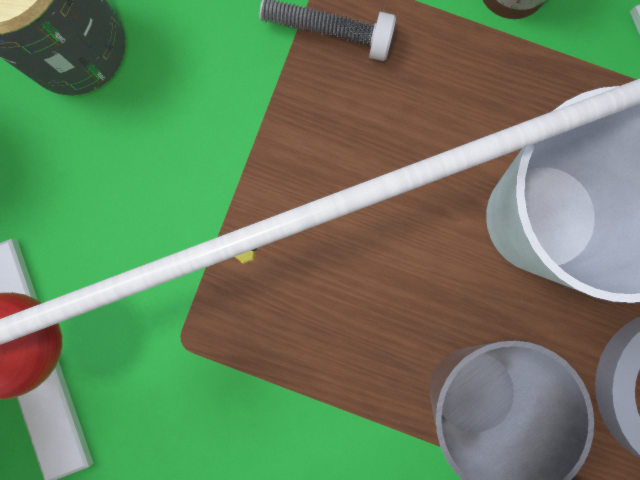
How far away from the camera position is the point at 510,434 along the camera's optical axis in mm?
377

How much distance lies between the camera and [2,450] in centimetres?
40.0

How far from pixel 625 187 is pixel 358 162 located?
184 mm

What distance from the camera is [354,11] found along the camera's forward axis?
42.1cm

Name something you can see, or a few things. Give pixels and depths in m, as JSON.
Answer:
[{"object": "bolt", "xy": [332, 25], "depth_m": 0.399}]

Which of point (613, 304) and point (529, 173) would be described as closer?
point (529, 173)

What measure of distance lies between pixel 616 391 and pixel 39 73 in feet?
1.360

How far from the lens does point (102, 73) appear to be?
0.401m

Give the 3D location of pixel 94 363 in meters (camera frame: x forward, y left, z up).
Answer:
(0.404, 0.153, -0.084)

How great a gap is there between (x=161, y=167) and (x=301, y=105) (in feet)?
0.351

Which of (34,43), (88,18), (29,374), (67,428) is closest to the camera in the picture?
(29,374)

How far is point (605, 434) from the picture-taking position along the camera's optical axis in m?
0.399

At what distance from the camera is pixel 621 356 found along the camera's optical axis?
379 millimetres

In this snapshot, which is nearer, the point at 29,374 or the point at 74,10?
the point at 29,374

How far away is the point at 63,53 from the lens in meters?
0.354

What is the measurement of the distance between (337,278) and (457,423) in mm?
125

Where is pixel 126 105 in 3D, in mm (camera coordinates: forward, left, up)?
(417, 136, 94)

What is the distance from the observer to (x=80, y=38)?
35.5cm
